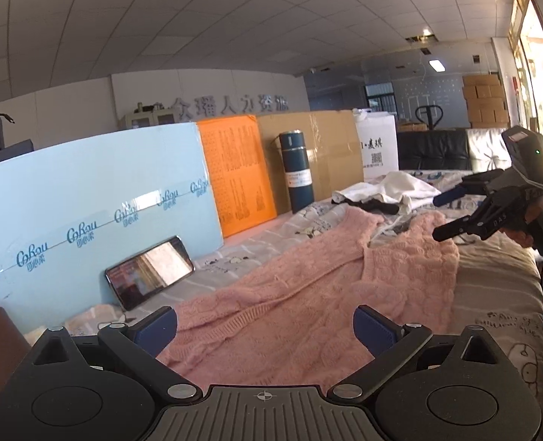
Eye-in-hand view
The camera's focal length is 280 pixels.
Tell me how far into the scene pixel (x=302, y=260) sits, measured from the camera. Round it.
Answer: I'd estimate 42 cm.
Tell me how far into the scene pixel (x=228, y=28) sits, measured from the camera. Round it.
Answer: I'd estimate 307 cm.
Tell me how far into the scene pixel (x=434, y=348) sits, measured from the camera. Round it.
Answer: I'd estimate 8 cm.
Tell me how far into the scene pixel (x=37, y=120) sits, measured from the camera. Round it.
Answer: I'd estimate 267 cm.
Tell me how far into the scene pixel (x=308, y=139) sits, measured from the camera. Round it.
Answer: I'd estimate 83 cm.
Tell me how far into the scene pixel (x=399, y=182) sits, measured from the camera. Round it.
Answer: I'd estimate 71 cm.
